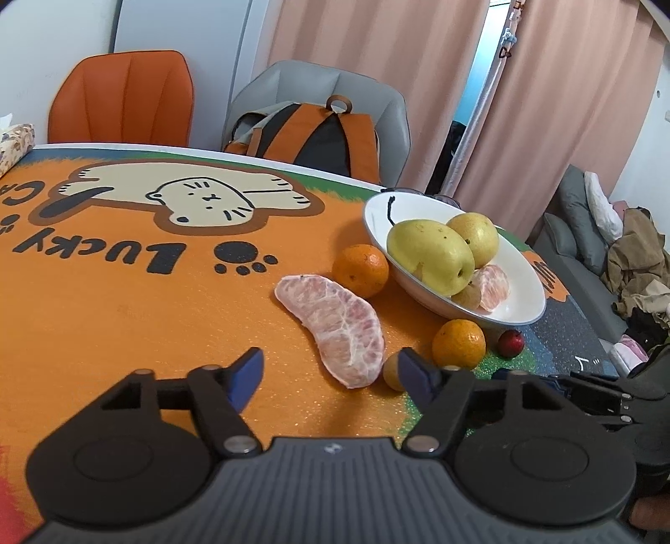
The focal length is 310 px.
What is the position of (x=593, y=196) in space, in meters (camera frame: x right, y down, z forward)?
(1.707, -0.541, 1.440)

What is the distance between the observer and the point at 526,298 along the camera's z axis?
10.69 inches

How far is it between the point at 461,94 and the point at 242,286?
1.543 meters

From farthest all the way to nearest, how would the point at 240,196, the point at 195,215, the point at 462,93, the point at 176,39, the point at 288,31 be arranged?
the point at 462,93, the point at 288,31, the point at 176,39, the point at 240,196, the point at 195,215

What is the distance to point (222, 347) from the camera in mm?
180

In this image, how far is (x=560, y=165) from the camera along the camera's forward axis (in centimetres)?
147.0

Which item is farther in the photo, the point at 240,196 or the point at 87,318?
the point at 240,196

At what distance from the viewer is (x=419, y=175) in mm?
1519

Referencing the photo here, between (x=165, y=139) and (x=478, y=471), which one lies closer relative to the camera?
(x=478, y=471)

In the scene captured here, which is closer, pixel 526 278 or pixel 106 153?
pixel 526 278

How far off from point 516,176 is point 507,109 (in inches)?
16.37

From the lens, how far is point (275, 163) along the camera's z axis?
0.429 meters

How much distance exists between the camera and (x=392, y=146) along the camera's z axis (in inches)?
27.44

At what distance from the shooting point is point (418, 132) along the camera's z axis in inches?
53.99

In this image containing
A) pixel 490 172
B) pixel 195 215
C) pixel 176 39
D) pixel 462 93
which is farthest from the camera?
pixel 490 172

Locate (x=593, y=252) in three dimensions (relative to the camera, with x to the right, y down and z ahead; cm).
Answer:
(162.5, -16.6, 141.6)

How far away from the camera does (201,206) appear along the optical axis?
293 mm

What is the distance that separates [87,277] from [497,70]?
5.582 ft

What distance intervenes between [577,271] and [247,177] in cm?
186.3

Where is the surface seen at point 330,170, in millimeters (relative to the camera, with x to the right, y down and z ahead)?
(-3, -230, 630)

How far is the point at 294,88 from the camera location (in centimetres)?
70.5

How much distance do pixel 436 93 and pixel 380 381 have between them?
150.1cm

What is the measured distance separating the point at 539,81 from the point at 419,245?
1.695 meters
